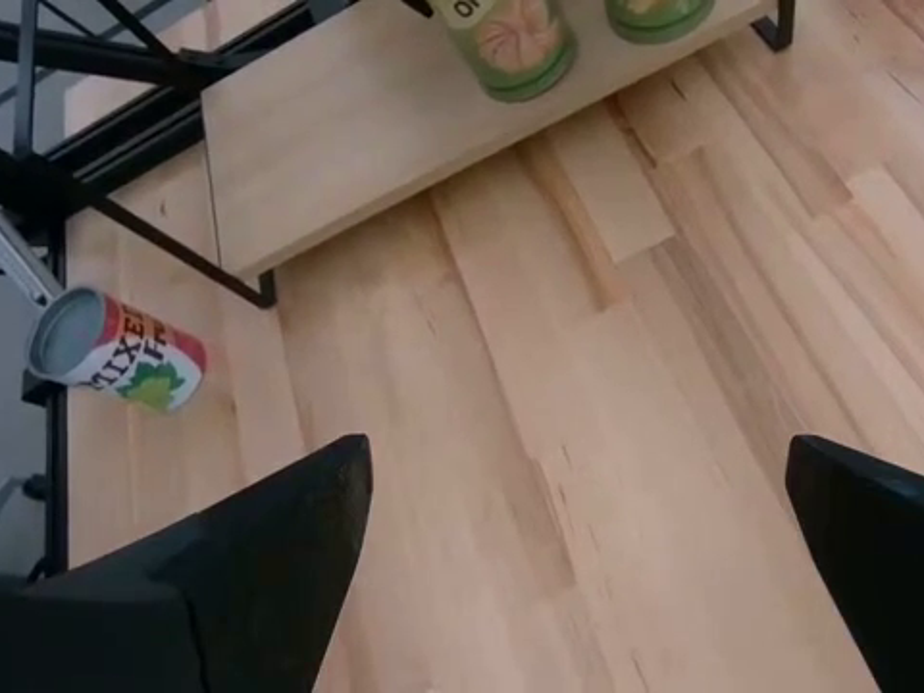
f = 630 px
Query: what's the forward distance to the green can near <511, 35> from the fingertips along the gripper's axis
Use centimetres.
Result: 32.1
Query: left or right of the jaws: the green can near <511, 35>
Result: left
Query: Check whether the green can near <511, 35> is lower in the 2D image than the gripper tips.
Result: no
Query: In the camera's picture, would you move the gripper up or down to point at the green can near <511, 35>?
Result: up
